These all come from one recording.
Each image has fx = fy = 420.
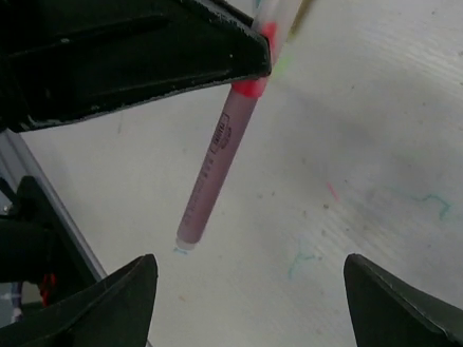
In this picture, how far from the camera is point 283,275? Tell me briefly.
It's roughly 10.4 inches from the lens.
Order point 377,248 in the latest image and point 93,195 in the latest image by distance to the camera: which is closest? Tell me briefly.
Going with point 377,248 in the latest image.
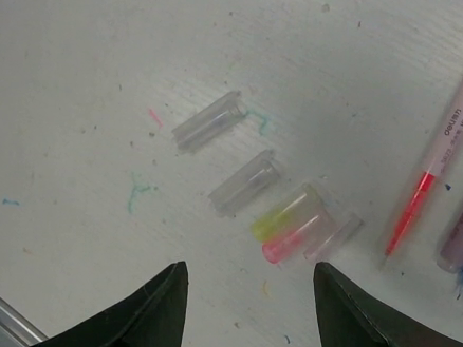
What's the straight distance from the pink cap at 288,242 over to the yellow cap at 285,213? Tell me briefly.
Straight line: 0.6 inches.
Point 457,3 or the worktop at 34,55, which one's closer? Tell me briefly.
That's point 457,3.
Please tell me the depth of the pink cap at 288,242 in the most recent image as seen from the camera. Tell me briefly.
Its depth is about 8.7 inches.
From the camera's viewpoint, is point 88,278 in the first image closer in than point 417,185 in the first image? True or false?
false
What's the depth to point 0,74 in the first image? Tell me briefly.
Maybe 5.0 inches.
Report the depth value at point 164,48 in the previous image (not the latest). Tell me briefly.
5.3 inches, roughly.
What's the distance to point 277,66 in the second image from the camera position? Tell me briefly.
It's about 8.1 inches away.
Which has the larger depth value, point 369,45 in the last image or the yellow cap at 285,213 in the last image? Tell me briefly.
The more distant is the yellow cap at 285,213 in the last image.
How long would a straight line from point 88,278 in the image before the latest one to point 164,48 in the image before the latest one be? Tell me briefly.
I'd say 12.5 inches.
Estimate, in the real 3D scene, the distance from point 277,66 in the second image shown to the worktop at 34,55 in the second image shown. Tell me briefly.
My estimate is 6.2 inches.
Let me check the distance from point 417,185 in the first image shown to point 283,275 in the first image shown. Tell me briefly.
The distance is about 4.0 inches.
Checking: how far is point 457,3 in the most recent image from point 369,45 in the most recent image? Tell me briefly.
Best guess: 1.5 inches.
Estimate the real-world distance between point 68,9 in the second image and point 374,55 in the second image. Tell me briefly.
Best guess: 7.0 inches.
